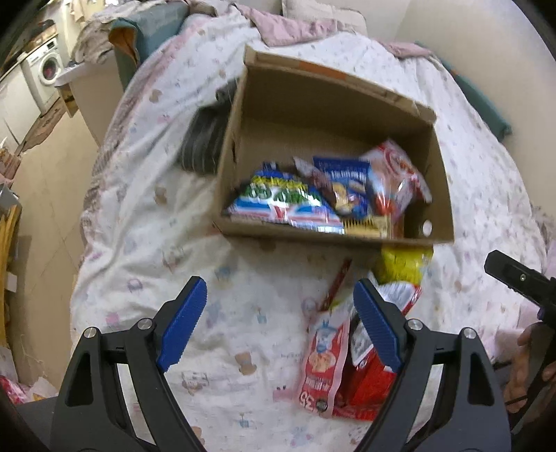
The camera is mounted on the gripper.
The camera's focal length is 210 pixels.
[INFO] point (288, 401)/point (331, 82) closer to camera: point (288, 401)
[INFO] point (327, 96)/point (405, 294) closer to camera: point (405, 294)
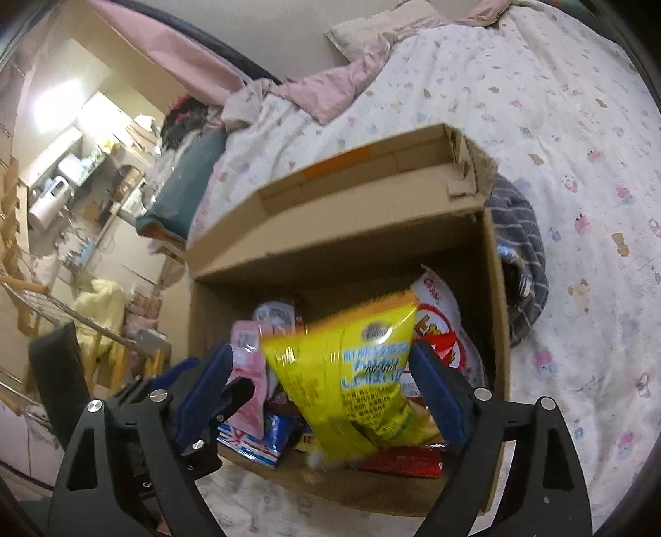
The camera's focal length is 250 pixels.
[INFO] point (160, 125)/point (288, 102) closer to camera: point (288, 102)
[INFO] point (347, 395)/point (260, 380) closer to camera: point (347, 395)
